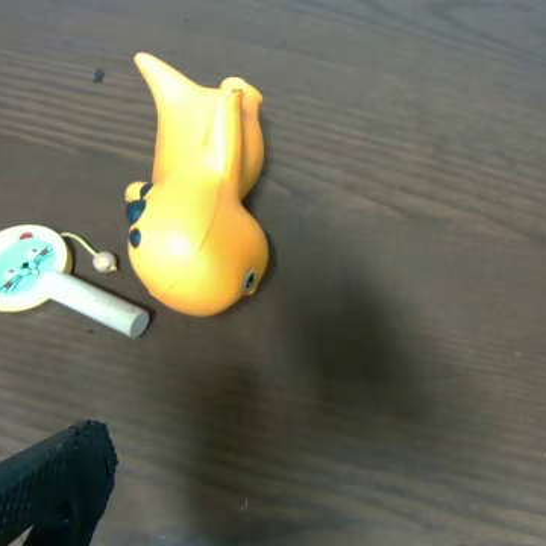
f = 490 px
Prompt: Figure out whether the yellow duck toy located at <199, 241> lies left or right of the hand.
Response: Left.

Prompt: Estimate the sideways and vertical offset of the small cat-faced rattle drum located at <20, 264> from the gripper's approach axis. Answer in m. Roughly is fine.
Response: Left: 0.17 m and down: 0.04 m.

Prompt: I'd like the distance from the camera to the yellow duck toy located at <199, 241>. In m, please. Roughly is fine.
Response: 0.22 m.

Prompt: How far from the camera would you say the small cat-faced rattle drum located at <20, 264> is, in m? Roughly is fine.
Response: 0.26 m.

